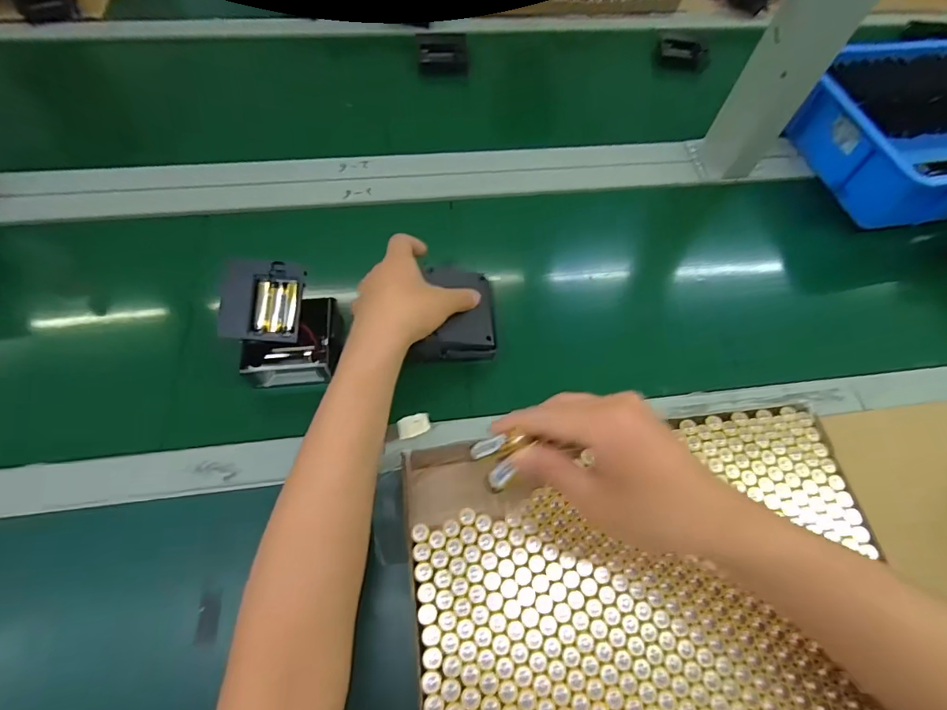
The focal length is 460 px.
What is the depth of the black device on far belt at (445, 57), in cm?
73.7
